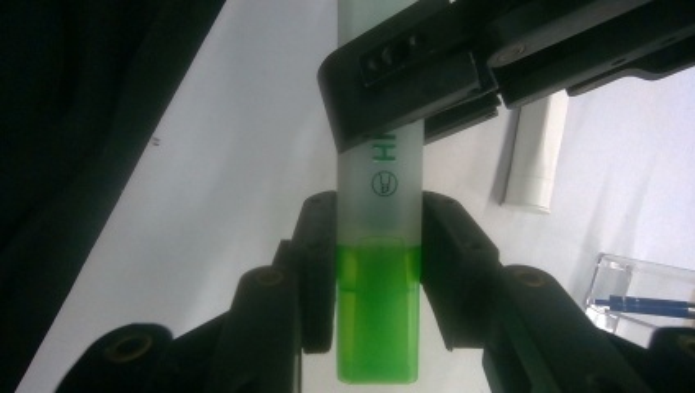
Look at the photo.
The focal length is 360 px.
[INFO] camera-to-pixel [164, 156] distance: 13.2 cm.
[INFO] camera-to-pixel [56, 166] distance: 11.8 cm.
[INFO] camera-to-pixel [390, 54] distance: 6.7 cm.
